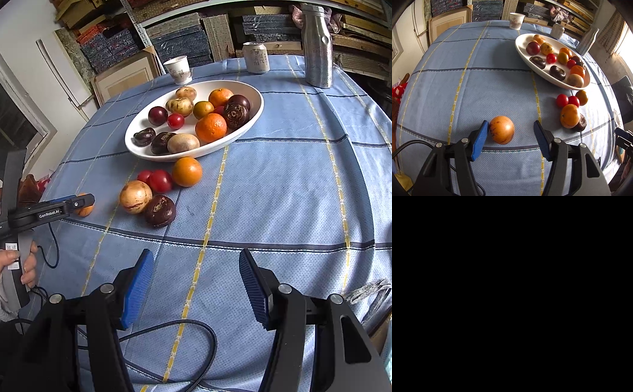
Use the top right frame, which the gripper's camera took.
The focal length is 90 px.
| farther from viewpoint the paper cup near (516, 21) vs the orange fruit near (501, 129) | The paper cup |
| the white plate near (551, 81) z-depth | 174 mm |
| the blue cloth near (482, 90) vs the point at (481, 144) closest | The point at (481, 144) |
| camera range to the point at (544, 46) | 221 mm |
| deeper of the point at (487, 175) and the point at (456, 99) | The point at (456, 99) |
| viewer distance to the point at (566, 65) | 245 mm |
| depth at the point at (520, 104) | 169 mm |
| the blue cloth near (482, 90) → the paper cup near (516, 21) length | 367 mm |
